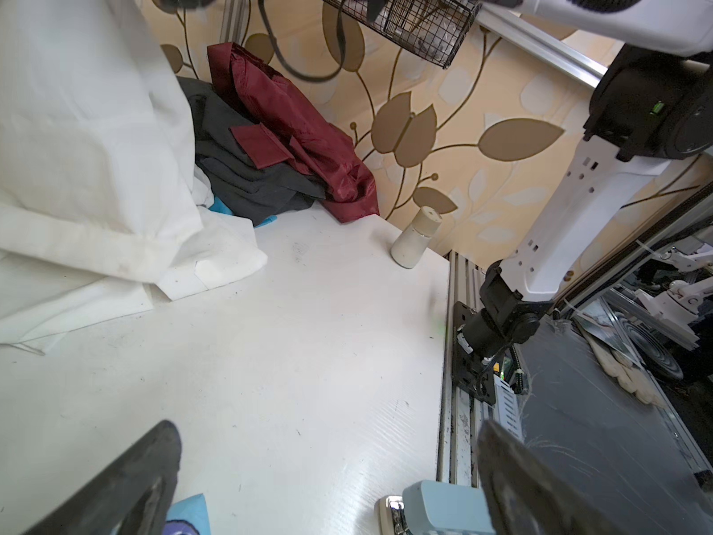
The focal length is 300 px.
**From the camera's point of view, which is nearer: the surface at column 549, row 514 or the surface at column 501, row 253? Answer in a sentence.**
Between the surface at column 549, row 514 and the surface at column 501, row 253, the one closer to the camera is the surface at column 549, row 514.

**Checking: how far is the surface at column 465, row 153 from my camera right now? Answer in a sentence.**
The surface at column 465, row 153 is at a depth of 70.6 cm.

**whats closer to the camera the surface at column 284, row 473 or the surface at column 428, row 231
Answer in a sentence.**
For the surface at column 284, row 473 versus the surface at column 428, row 231, closer to the camera is the surface at column 284, row 473.

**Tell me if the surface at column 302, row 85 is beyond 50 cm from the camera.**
Yes

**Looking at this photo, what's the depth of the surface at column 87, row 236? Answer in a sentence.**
The camera sees the surface at column 87, row 236 at a depth of 26.3 cm.

